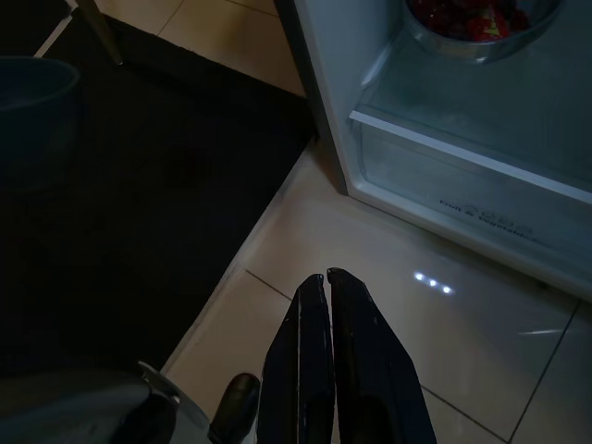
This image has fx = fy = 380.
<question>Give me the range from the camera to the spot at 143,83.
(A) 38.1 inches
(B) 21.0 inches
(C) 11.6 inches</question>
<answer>A</answer>
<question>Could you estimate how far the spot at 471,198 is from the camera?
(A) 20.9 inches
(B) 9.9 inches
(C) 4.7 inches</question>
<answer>A</answer>
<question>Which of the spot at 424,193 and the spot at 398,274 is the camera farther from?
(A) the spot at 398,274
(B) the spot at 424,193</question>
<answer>A</answer>
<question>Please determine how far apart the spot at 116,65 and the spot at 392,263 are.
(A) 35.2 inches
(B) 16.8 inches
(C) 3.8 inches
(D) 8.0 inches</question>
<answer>A</answer>
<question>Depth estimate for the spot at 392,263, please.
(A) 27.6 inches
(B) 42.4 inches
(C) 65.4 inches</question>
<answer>A</answer>
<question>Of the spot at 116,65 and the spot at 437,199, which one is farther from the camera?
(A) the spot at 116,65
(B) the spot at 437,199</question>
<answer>A</answer>
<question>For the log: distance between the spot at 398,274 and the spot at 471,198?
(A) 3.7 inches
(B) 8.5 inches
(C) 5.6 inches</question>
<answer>B</answer>
